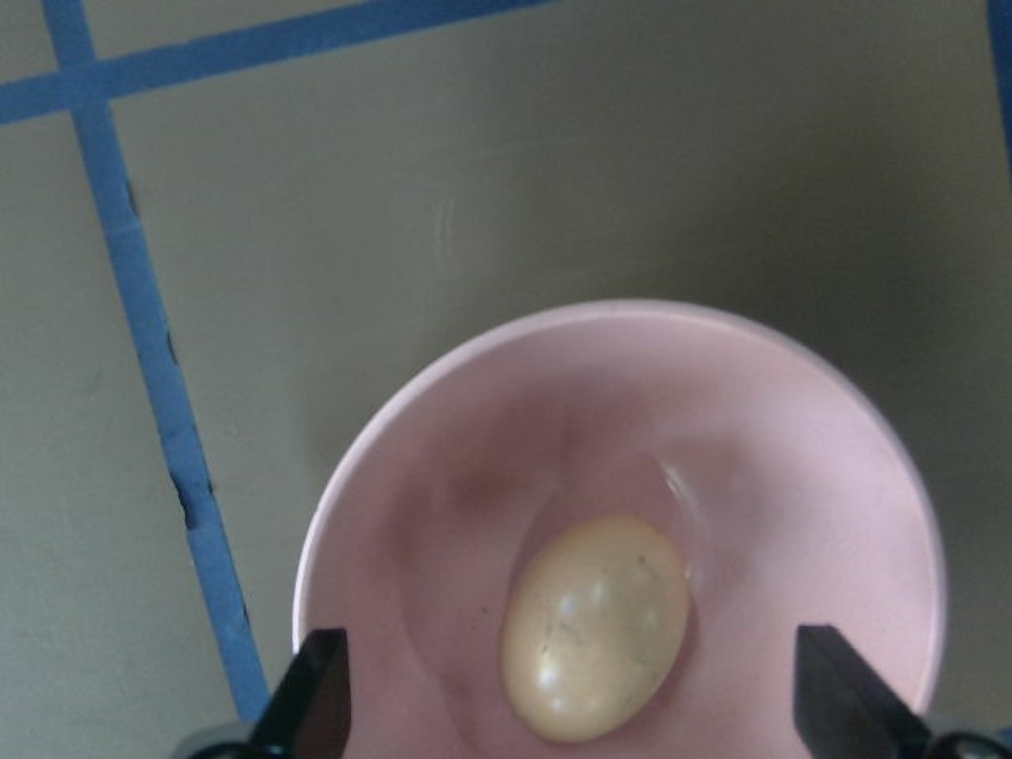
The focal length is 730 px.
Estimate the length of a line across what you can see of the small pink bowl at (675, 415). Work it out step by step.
True size ≈ 12.7 cm
Edges: (309, 530), (935, 530)
Size in the image = 935 − 309 = 626 px
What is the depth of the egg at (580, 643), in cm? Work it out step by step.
True size ≈ 5.9 cm
Edges: (526, 725), (656, 530)
Size in the image = √((656 − 526)² + (725 − 530)²) = 234 px
Depth = focal length × true size / size in the image = 730 × 5.9 / 234 = 18.4 cm
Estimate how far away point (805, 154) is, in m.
0.195
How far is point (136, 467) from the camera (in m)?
0.196
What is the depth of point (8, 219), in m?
0.188
